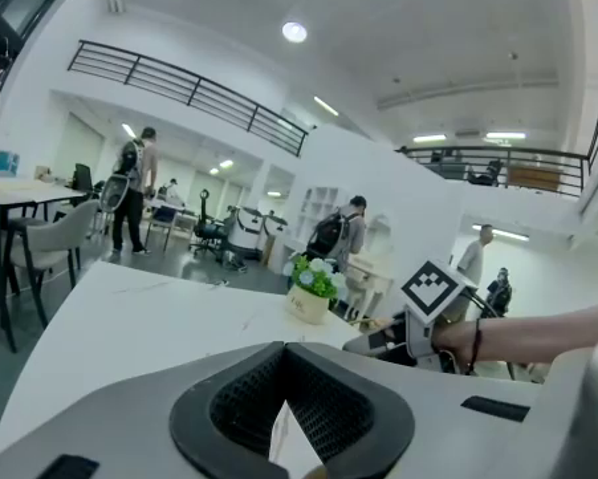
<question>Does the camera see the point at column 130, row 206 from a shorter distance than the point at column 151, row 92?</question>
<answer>Yes</answer>
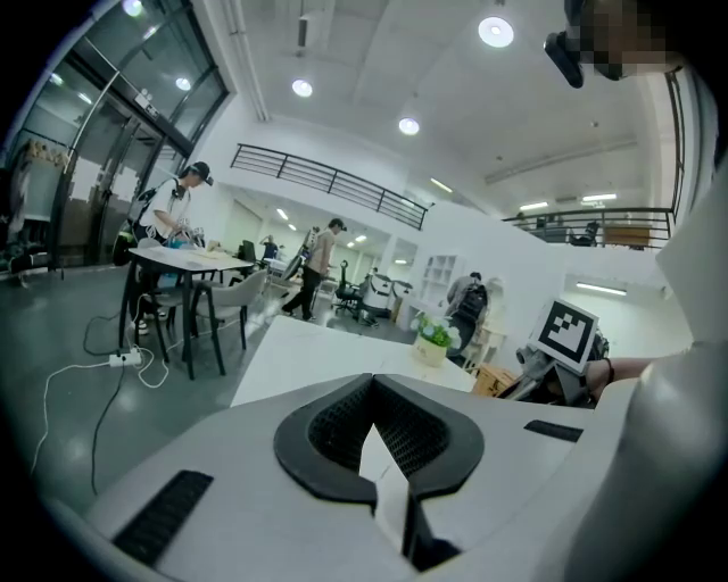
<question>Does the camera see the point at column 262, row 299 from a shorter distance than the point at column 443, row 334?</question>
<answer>No</answer>
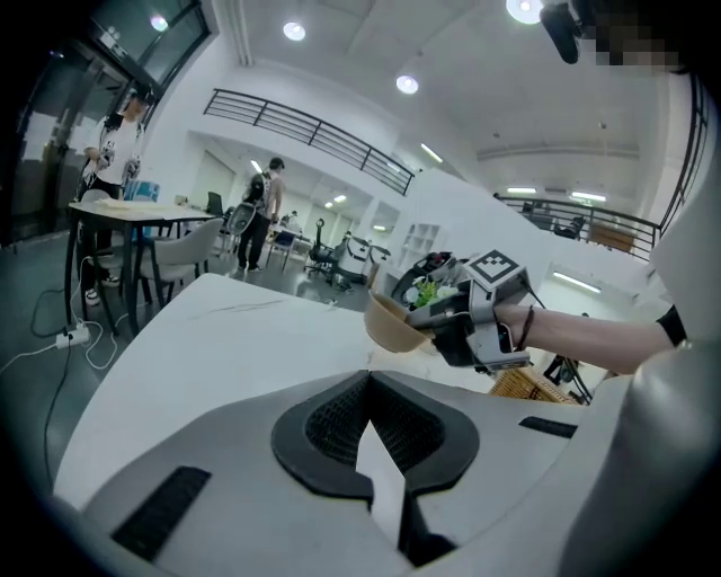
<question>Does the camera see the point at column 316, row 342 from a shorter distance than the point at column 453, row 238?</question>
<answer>Yes</answer>
